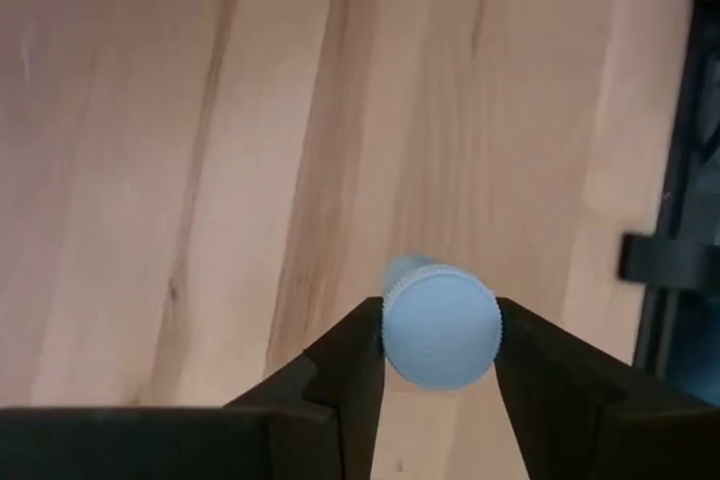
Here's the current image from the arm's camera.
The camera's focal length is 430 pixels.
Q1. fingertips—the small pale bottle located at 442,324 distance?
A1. About 1.0 centimetres

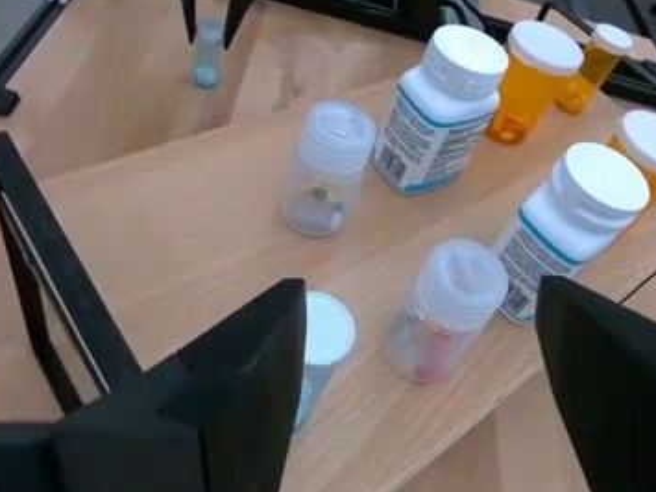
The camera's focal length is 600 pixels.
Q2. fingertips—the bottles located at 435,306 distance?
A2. About 11.3 centimetres

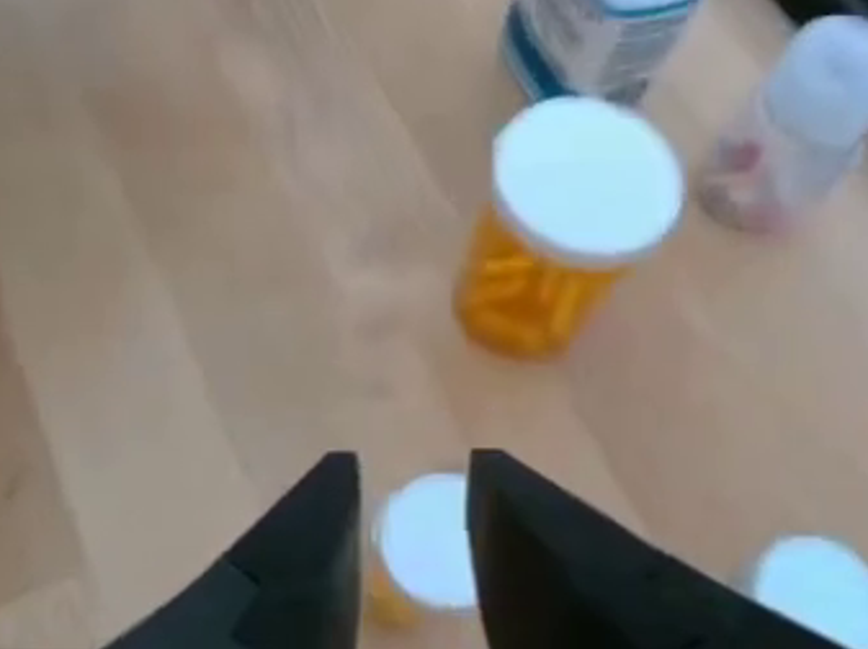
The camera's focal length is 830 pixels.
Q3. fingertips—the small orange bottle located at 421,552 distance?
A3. About 5.3 centimetres

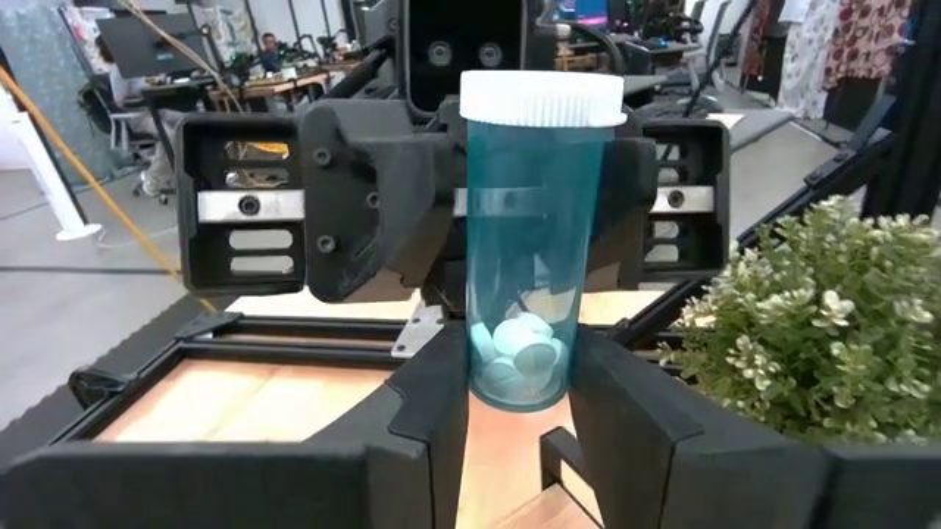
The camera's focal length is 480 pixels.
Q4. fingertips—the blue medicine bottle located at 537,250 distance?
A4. About 3.2 centimetres

